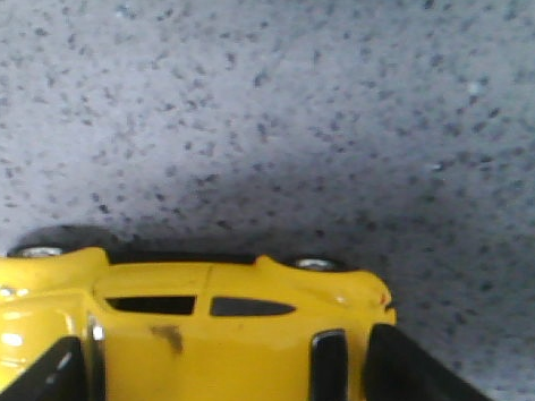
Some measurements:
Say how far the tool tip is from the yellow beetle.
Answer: 1 cm
